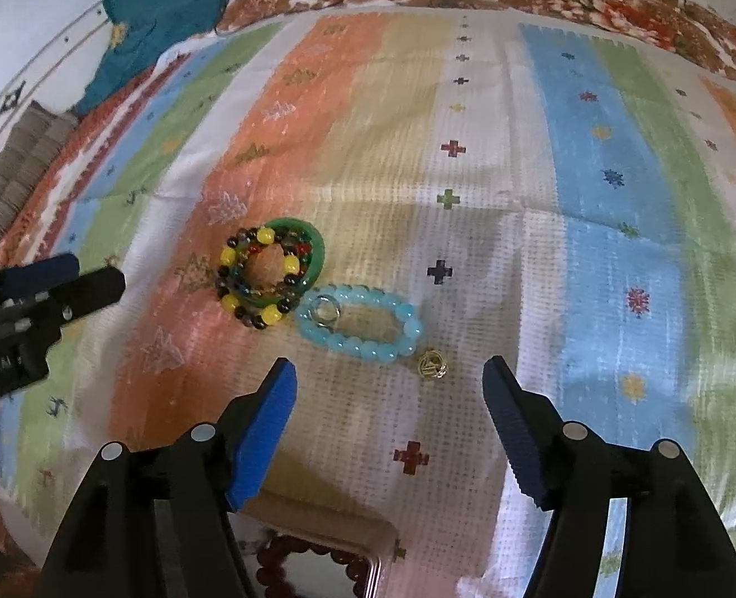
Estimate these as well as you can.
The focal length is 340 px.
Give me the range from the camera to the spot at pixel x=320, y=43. 37.6 cm or so.
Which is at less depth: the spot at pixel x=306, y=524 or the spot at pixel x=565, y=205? The spot at pixel x=306, y=524 is in front.
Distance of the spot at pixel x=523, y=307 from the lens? Depth: 19.4 cm.
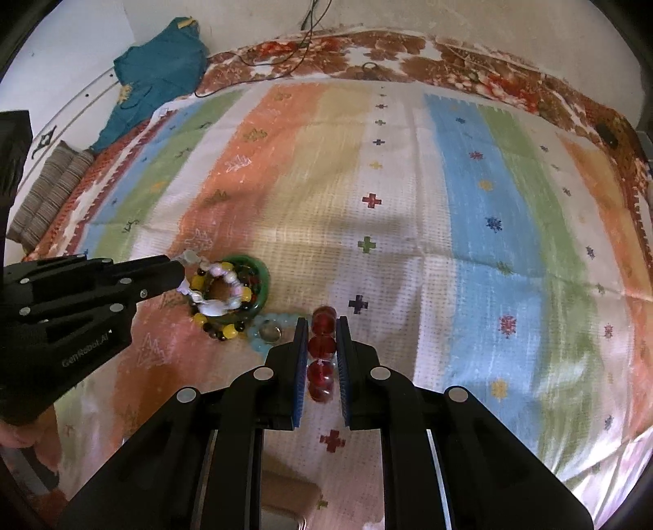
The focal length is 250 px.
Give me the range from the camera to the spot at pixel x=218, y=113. 40.9 cm or so.
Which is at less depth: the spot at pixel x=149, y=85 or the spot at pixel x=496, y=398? The spot at pixel x=496, y=398 is in front.
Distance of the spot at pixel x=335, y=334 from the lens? Depth: 11.9 cm.
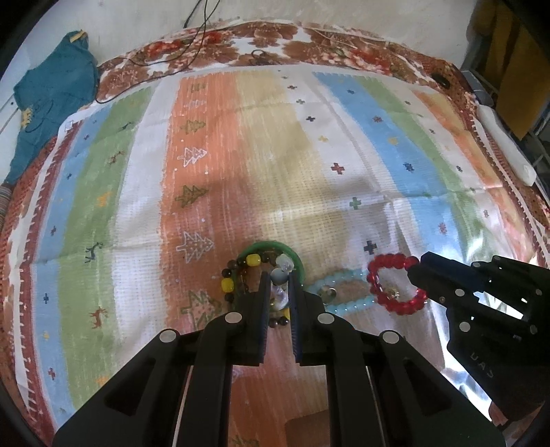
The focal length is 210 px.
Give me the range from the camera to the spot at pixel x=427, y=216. 24.8 cm or so.
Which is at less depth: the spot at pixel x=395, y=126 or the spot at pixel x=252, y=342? The spot at pixel x=252, y=342 is in front.
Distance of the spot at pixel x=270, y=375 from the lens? Depth: 16.2 cm.
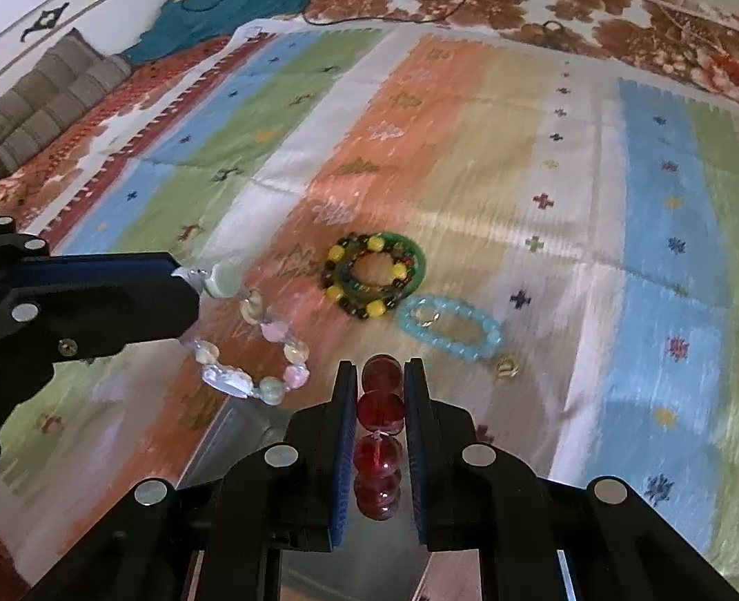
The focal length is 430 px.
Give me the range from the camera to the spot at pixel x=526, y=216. 36.0 cm or so.
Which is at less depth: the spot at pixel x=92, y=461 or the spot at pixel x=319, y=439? The spot at pixel x=319, y=439 is in front.
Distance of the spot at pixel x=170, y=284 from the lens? Depth: 10.2 cm.
